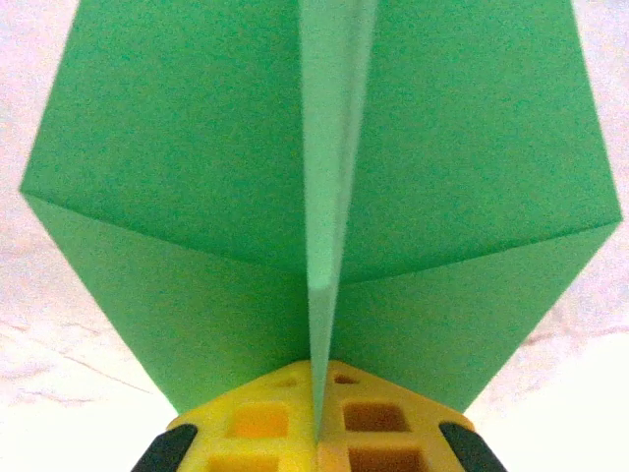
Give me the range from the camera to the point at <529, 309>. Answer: Maybe 8.5 centimeters.
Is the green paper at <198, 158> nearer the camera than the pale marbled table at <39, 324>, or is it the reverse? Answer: The green paper is closer to the camera.
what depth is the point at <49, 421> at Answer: 12.7 centimeters, roughly.
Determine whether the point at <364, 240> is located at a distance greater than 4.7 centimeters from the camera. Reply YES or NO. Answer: YES.
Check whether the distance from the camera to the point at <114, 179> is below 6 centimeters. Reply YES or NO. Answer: NO.
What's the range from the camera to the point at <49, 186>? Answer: It's about 8.4 centimeters away.
